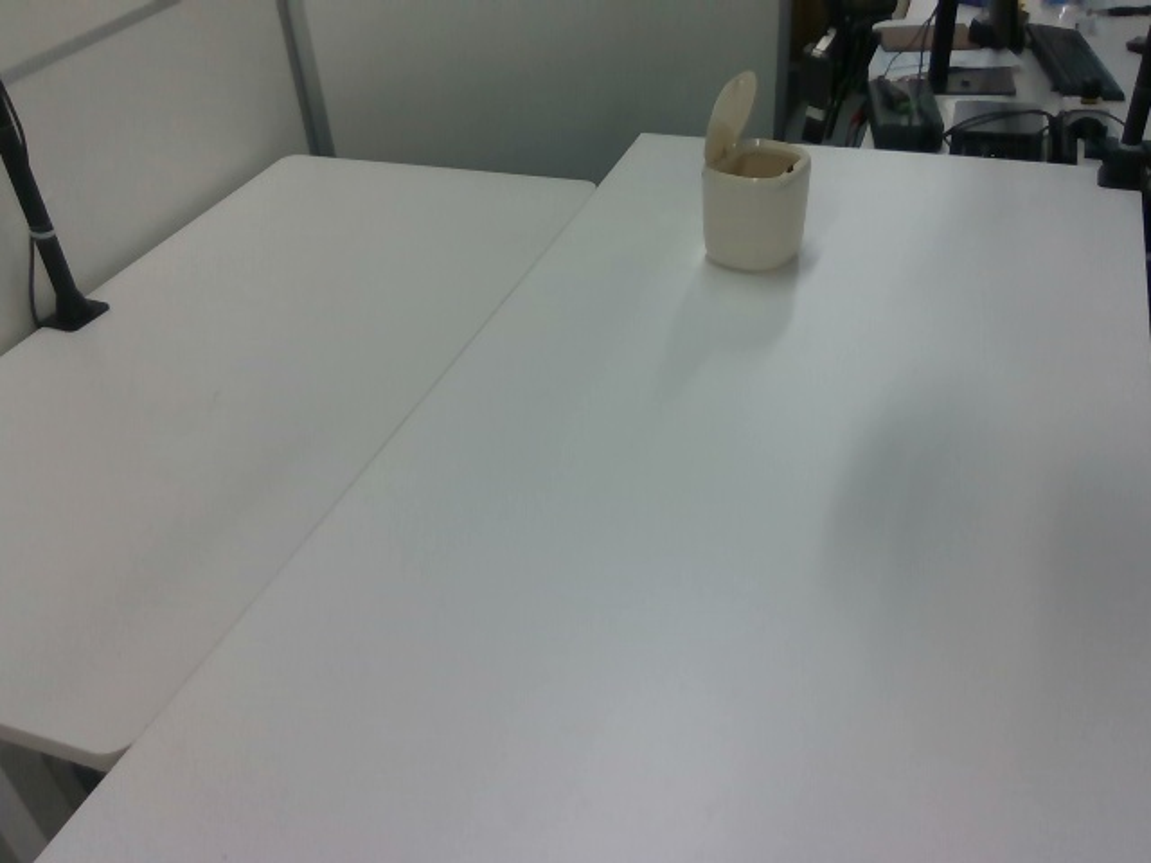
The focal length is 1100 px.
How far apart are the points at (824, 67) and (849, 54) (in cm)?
4.3
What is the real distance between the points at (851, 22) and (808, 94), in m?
0.072
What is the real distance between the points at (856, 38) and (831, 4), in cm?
4.1
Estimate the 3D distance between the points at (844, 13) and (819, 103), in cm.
8.2
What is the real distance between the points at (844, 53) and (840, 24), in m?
0.030
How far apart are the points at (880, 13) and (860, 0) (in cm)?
2.3
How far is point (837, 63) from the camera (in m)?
1.009
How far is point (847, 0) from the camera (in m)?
0.969
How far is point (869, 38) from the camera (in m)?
1.017
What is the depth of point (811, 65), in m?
0.988
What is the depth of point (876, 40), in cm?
105.9
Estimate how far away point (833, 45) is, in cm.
98.9
